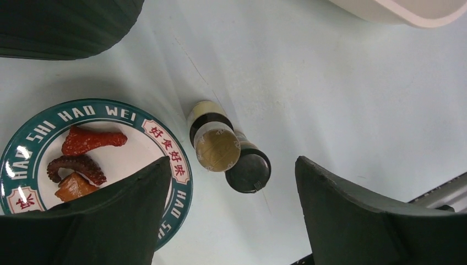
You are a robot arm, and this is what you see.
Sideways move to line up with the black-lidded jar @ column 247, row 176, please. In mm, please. 12mm right.
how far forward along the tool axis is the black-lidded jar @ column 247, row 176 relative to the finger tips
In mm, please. 21mm.
